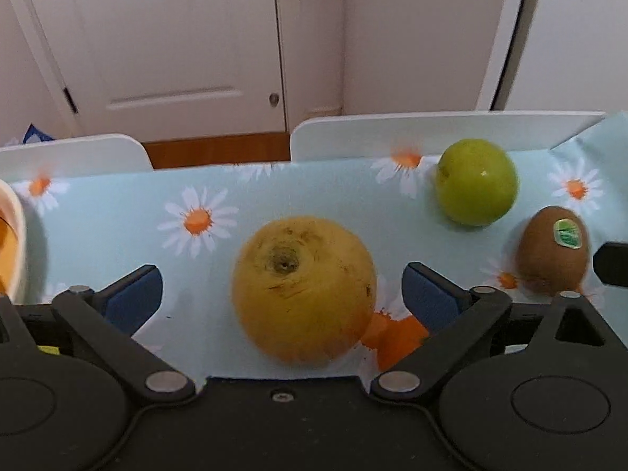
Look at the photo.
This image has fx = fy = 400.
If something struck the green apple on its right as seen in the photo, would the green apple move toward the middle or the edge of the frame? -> the middle
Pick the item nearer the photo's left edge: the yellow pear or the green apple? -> the yellow pear
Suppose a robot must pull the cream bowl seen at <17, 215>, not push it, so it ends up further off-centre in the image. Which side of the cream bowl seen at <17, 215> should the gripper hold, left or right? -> left
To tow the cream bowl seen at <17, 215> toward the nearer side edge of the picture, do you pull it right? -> no
